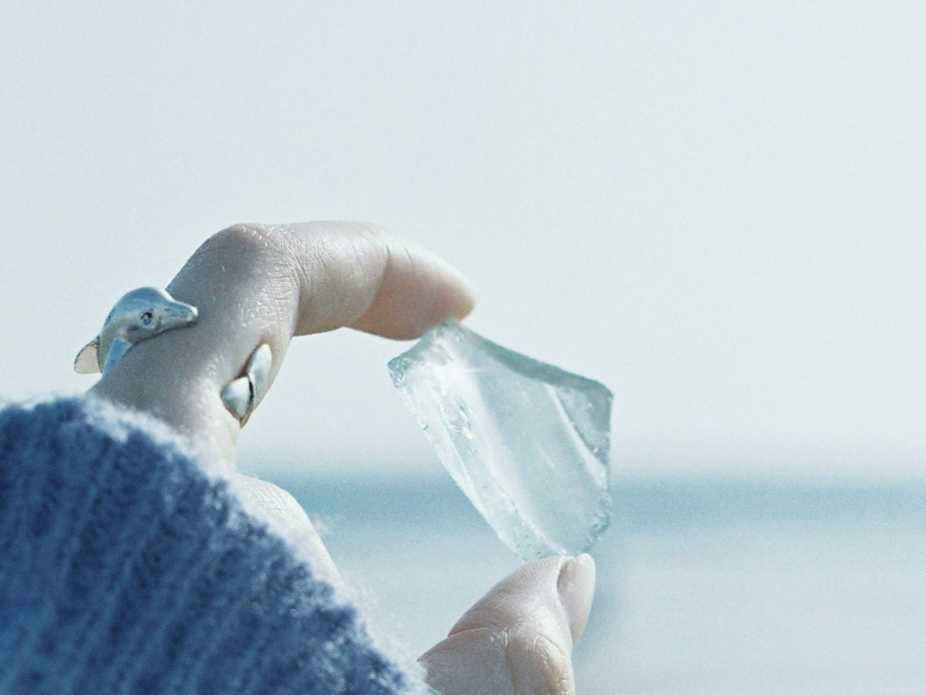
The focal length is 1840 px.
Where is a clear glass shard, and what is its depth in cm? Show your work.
Location: (515, 436)
Edges: (422, 338), (599, 534)
Apparent size = √((599 − 422)² + (534 − 338)²) = 264 px
Real size ≈ 4.9 cm
Distance = focal length × real size ÷ apparent size = 1840 × 4.9 ÷ 264 = 34.2 cm
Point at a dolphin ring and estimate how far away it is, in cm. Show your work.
Location: (156, 322)
Edges: (105, 320), (266, 384)
Apparent size = √((266 − 105)² + (384 − 320)²) = 173 px
Real size ≈ 2.6 cm
Distance = focal length × real size ÷ apparent size = 1840 × 2.6 ÷ 173 = 27.7 cm
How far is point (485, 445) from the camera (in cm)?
34.2
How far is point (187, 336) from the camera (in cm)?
27.6
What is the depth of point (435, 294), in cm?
33.3
